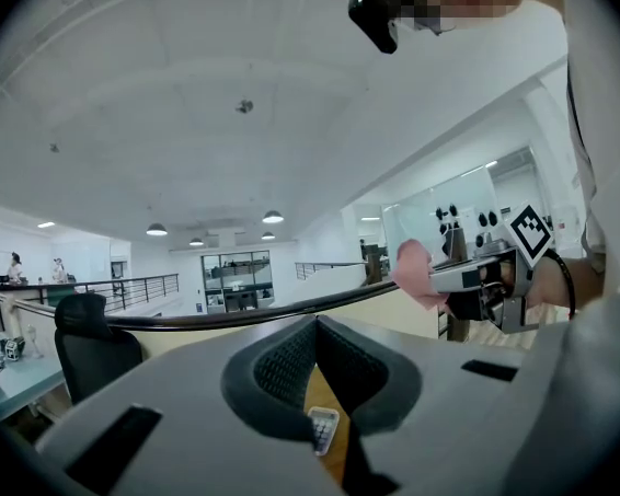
(1) the camera and the spot at (369, 180) less than 1 m apart?
Solution: No
(2) the camera and the spot at (178, 268) less than 3 m apart?
Solution: No
(3) the camera and the spot at (360, 133) less than 5.2 m apart?
Solution: Yes
